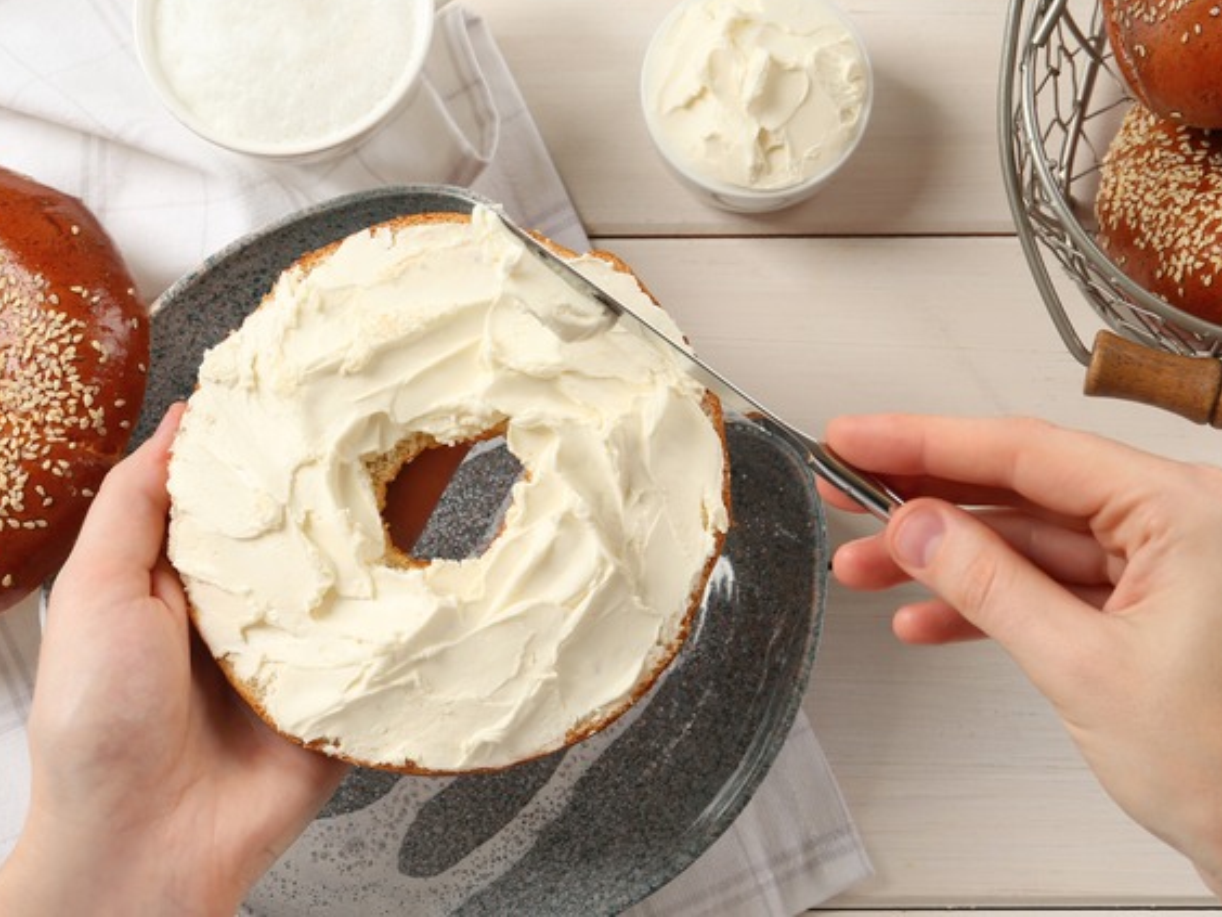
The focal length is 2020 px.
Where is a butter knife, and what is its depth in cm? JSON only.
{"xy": [722, 386], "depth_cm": 50.4}
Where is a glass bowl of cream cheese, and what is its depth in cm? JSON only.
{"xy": [757, 92], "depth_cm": 55.9}
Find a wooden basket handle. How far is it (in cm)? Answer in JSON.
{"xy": [1218, 393], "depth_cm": 49.9}
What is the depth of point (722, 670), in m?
0.58
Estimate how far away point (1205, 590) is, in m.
0.45
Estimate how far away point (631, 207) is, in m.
0.61
